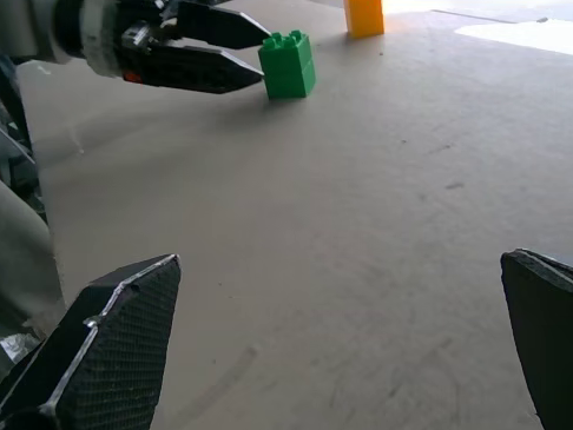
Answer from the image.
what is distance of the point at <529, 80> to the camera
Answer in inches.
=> 11.0 in.
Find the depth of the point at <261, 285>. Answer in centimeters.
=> 19.1 cm.
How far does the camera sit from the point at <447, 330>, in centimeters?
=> 15.4 cm.
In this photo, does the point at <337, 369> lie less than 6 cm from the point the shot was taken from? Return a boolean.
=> False
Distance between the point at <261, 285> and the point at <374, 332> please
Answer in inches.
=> 2.1 in.
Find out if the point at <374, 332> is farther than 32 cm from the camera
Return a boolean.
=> False
